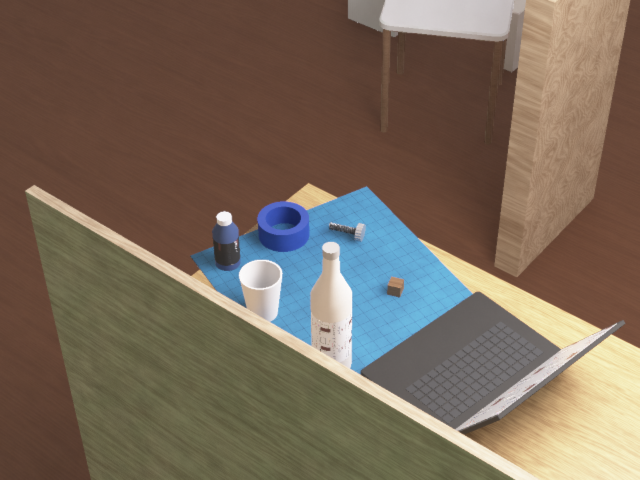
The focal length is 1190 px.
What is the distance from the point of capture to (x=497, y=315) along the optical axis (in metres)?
2.368

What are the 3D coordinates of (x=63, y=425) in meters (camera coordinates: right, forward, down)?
(-0.718, 3.333, 0.520)

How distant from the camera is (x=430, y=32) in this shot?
4008 millimetres

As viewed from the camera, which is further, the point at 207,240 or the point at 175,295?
the point at 207,240

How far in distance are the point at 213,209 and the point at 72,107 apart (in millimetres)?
826

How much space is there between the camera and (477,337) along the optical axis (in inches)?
91.52

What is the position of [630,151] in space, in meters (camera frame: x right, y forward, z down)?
(1.104, 4.233, -0.315)

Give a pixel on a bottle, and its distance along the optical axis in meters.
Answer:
(332, 309), 2.143 meters

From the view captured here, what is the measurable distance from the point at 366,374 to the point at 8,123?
8.427 feet

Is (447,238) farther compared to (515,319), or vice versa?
(447,238)

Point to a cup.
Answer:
(261, 287)

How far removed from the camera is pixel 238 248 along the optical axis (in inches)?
97.31

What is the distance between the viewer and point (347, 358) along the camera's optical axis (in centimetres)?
225.2

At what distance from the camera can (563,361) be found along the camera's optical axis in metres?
2.091

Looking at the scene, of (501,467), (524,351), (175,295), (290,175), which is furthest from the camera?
(290,175)

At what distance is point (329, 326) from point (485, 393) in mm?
321

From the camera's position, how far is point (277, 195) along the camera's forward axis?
4072 millimetres

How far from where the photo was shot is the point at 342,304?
2.146 m

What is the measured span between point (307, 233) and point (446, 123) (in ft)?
6.349
